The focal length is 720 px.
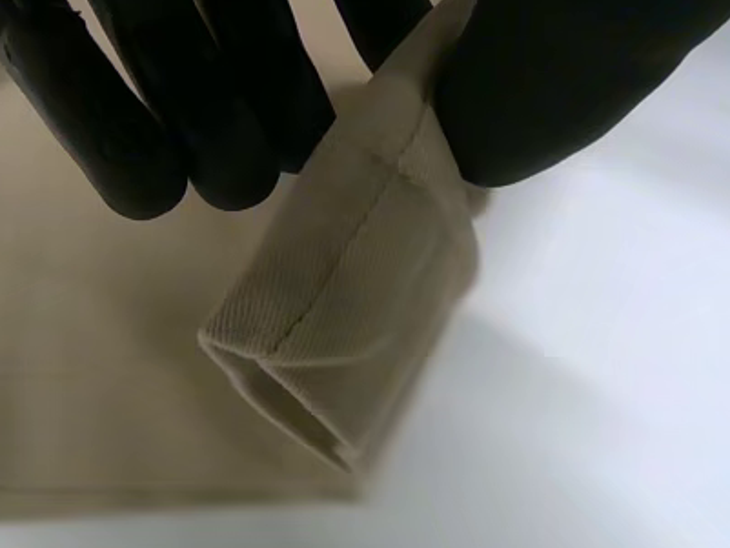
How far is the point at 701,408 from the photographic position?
0.195 metres

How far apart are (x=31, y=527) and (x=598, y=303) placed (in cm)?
17.8

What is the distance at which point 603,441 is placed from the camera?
194 millimetres

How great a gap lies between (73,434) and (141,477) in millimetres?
27

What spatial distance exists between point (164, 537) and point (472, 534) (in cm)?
8.6

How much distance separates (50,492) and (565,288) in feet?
0.539

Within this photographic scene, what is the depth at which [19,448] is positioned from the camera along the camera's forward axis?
22.1 cm

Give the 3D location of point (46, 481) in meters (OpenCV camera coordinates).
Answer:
(-0.097, 0.063, 0.216)

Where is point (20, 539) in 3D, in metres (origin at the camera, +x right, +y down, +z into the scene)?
(-0.102, 0.079, 0.210)

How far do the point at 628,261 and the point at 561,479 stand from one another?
2.51 inches

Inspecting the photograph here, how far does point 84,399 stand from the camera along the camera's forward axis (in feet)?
0.736

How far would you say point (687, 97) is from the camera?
0.729ft

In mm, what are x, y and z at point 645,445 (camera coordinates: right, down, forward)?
(72, 44, 193)

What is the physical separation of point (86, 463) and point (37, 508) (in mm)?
19

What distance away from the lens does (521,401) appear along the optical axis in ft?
0.652

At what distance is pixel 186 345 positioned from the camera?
0.226m

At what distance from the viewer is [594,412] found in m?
0.196

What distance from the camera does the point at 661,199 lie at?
0.213m
